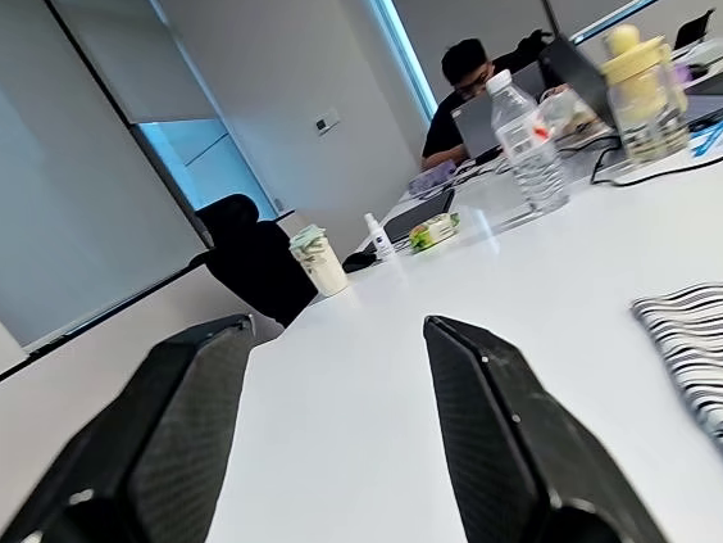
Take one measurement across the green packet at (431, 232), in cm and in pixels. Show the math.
Actual size ≈ 11.5 cm
Edge pixels: (409, 244), (458, 219)
Size in the image = √((458 − 409)² + (244 − 219)²) = 55 px
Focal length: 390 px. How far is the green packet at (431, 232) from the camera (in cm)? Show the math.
Distance from the camera = focal length × actual size ÷ size in the image = 390 × 11.5 ÷ 55 = 81.5 cm
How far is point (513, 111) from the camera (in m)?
0.599
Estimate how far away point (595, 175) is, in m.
0.679
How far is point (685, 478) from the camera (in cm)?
19.8
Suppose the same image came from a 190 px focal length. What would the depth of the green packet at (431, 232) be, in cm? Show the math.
Distance from the camera = focal length × actual size ÷ size in the image = 190 × 11.5 ÷ 55 = 39.7 cm
